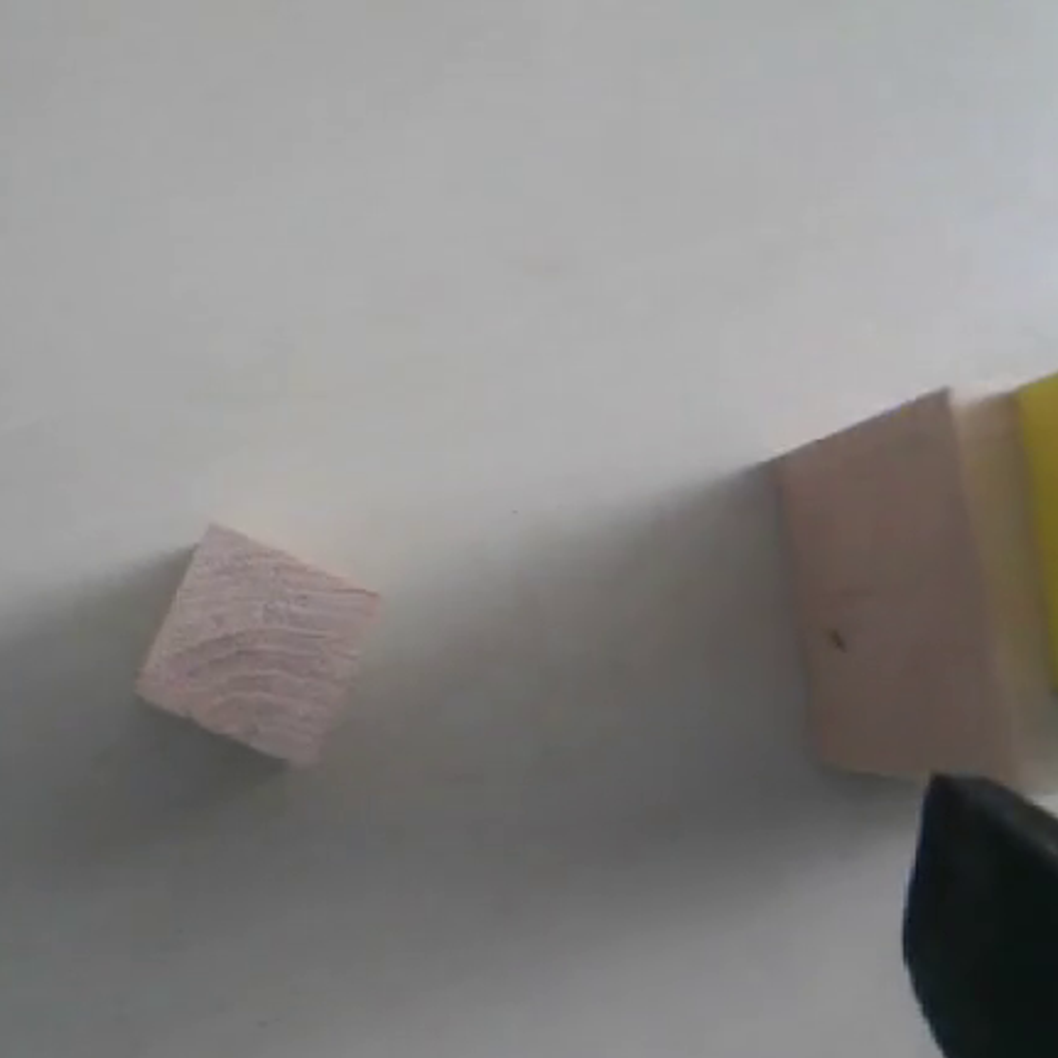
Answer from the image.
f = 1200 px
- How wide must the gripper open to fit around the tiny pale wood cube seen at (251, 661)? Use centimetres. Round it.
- 4 centimetres.
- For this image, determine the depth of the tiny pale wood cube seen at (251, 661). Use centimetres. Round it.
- 24 centimetres.
